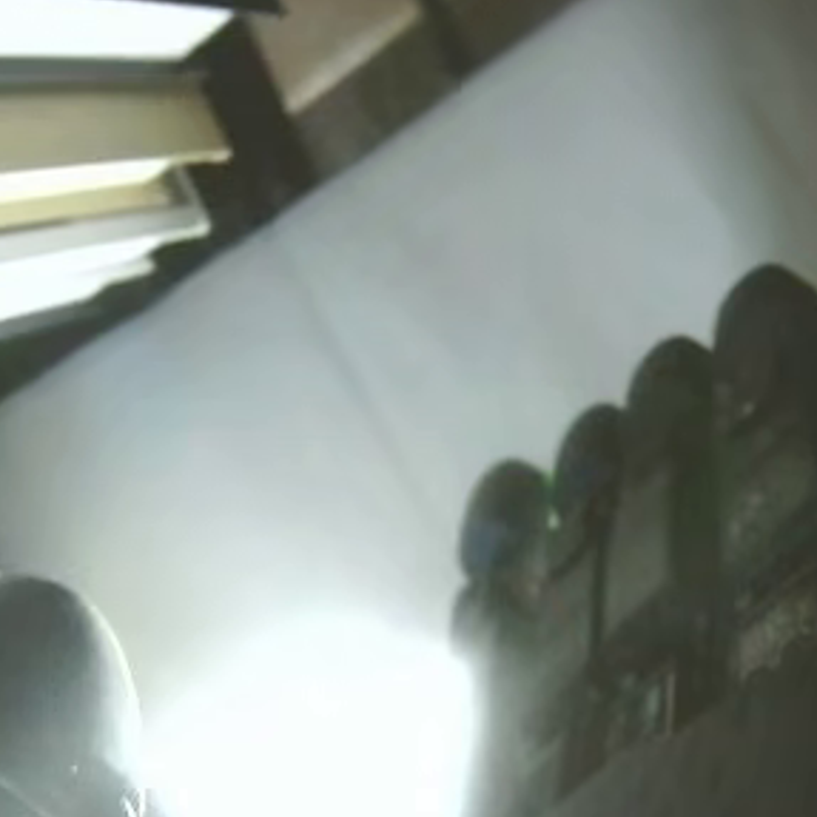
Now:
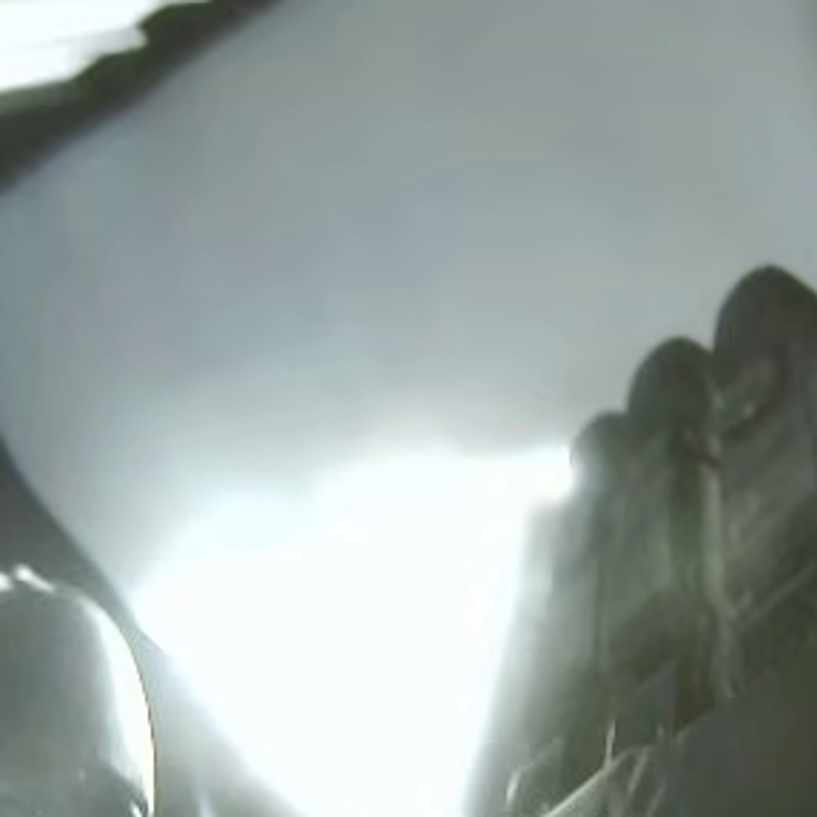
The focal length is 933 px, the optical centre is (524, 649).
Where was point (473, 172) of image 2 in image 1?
[454, 361]
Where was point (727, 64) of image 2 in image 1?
[673, 266]
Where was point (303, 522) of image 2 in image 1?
[303, 675]
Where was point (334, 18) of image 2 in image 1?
[326, 235]
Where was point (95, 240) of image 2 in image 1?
[112, 425]
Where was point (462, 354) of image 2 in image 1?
[449, 519]
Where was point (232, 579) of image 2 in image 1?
[235, 731]
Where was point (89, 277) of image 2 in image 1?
[106, 458]
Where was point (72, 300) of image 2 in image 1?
[90, 478]
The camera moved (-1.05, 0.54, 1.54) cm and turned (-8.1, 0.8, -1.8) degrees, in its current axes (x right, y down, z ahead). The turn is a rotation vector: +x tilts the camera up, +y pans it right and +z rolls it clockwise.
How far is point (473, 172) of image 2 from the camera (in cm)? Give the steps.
Match in image 1: (454, 361)
Lens distortion: small
Without the rotation = (454, 361) rotated by (8.1, -0.8, 1.8) degrees = (448, 206)
Disparity in y = 206 − 172 = 34 px
Pixels from centre = 206 − 649 = -443 px
Depth = (focal length × move down − pixels from centre × move ahead) / disparity = (933 × 0.54 − (-443) × 1.54) / 34 = (503.82 − (-682.22)) / 34 = 1186.04 / 34 = 34.9 cm
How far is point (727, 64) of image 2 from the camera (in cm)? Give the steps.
Match in image 1: (673, 266)
Lens distortion: small
Without the rotation = (673, 266) rotated by (8.1, -0.8, 1.8) degrees = (685, 108)
Disparity in y = 108 − 64 = 44 px
Pixels from centre = 108 − 649 = -541 px
Depth = (focal length × move down − pixels from centre × move ahead) / disparity = (933 × 0.54 − (-541) × 1.54) / 44 = (503.82 − (-833.14)) / 44 = 1336.96 / 44 = 30.4 cm
